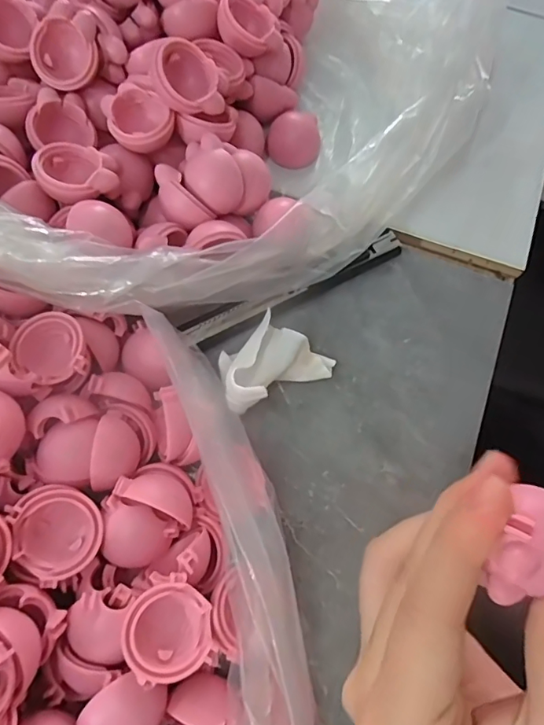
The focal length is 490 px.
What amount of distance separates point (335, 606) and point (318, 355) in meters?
0.108

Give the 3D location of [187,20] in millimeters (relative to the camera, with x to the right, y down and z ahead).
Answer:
(-41, -165, 236)

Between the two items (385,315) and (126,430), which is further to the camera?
(385,315)

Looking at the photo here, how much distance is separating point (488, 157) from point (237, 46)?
146mm

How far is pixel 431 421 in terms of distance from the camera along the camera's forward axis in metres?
0.229

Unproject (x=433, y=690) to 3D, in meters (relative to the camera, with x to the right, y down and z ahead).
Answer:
(0.042, 0.085, 0.127)

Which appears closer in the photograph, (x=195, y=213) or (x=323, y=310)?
(x=195, y=213)

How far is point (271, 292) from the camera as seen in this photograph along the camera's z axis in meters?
0.228

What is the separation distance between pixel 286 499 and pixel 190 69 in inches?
7.64

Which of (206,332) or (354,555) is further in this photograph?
(206,332)

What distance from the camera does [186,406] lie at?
7.89 inches

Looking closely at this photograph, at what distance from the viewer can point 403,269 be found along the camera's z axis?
0.255m

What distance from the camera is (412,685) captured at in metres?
0.128

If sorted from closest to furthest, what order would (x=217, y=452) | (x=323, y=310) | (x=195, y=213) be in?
(x=217, y=452)
(x=195, y=213)
(x=323, y=310)

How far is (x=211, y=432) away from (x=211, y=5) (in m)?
0.202

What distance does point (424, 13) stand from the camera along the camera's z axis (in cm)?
25.7

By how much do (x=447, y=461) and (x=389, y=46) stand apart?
0.215 meters

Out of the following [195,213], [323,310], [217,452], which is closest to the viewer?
[217,452]

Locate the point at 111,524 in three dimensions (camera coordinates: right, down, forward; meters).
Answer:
(-0.059, 0.059, 0.180)

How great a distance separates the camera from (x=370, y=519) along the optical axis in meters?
0.214

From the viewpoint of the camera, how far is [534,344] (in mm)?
778

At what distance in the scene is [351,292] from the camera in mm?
249

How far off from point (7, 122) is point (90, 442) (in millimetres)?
148
